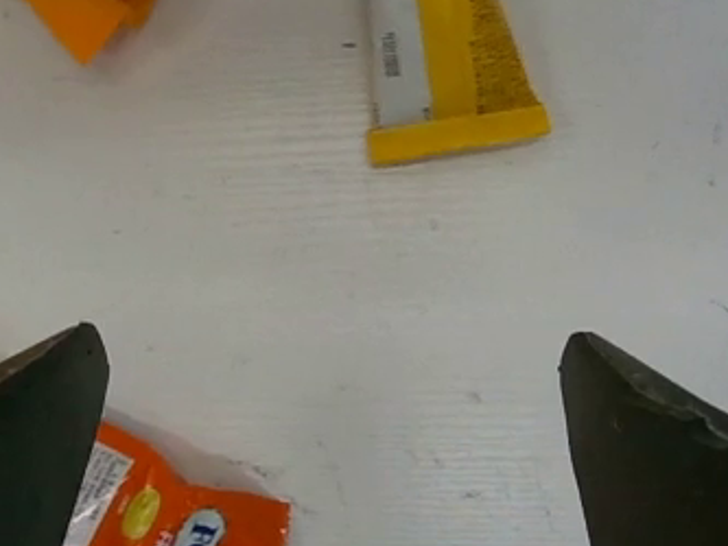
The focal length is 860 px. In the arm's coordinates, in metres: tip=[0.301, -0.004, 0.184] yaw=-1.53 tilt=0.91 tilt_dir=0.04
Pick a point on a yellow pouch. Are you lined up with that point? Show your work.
Yellow pouch: pixel (451, 88)
Going straight down, the gripper lands at: (348, 309)
Offset right in the picture ≈ 0.035 m
Offset up in the picture ≈ 0.079 m
Picture right, in the arm's axes = (cos(yaw), sin(yaw)) = (cos(-1.53), sin(-1.53)) = (0.041, -0.999)
Picture up, in the arm's axes = (-sin(yaw), cos(yaw)) = (0.999, 0.041)
Move = offset right × picture right + offset up × picture up = 0.035 × (0.041, -0.999) + 0.079 × (0.999, 0.041) = (0.080, -0.032) m
New position = tip + move = (0.301, -0.004) + (0.080, -0.032) = (0.381, -0.036) m
Length of the move = √(0.080² + (-0.032)²) = 0.086 m
Lined up (within 0.02 m)? 0.086 ≥ 0.02, so no
